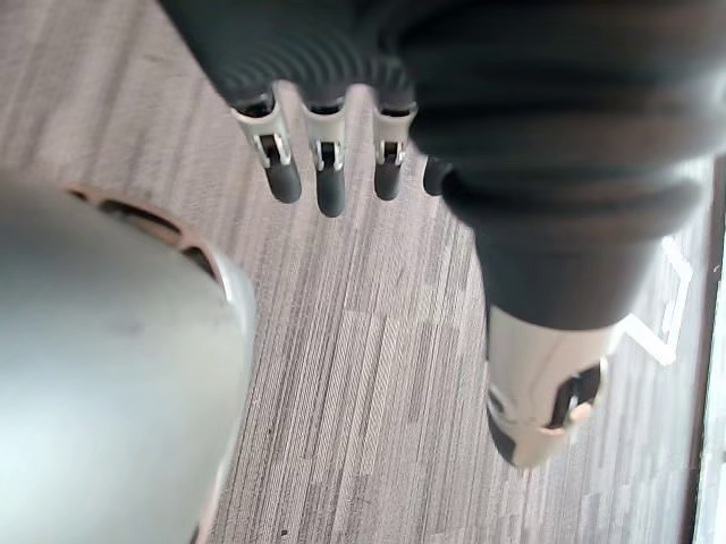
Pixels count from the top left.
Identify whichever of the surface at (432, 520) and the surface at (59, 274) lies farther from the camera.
The surface at (432, 520).
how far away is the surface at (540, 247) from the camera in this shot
52 mm.
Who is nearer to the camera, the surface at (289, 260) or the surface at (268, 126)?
The surface at (268, 126).
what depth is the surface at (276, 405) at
595 mm.
